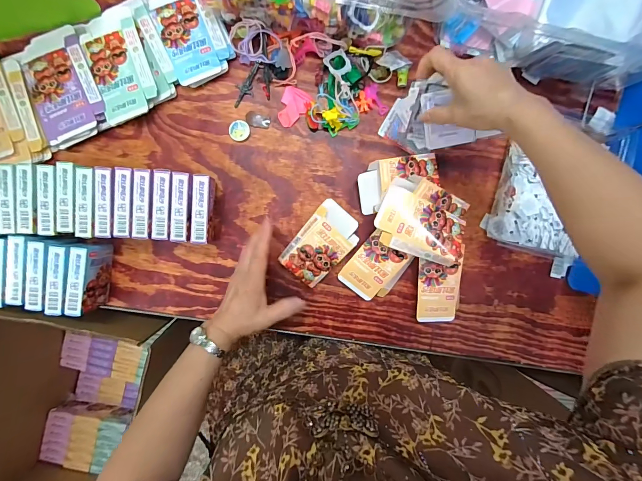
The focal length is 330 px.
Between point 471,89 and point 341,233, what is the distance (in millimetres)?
243

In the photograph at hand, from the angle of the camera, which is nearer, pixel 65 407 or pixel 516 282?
pixel 516 282

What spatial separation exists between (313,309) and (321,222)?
14.1 cm

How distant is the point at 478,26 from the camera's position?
47.7 centimetres

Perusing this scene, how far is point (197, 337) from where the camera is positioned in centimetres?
41.4

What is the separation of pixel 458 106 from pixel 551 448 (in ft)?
1.110

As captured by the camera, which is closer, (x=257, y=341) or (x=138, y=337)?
(x=138, y=337)

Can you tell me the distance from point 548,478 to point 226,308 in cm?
35.3

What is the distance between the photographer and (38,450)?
821 mm

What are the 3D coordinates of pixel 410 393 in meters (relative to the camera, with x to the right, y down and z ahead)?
(0.075, 0.129, 0.272)

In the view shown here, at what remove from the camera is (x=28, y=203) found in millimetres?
425

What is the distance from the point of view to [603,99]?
0.525 meters

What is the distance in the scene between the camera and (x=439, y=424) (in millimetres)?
245

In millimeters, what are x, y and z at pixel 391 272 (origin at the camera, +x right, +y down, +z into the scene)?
(106, 48, 490)

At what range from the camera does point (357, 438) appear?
23.1 cm

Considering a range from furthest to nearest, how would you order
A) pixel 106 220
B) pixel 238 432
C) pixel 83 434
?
pixel 83 434, pixel 106 220, pixel 238 432

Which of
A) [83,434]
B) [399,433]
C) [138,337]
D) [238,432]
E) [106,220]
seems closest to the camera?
[399,433]

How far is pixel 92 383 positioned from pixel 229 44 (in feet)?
3.332

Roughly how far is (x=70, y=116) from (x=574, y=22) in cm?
71.8

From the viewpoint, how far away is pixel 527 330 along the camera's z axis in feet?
1.740

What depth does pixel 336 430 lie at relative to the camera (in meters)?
0.238

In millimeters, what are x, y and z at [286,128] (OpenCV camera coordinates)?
(-53, -171, 499)
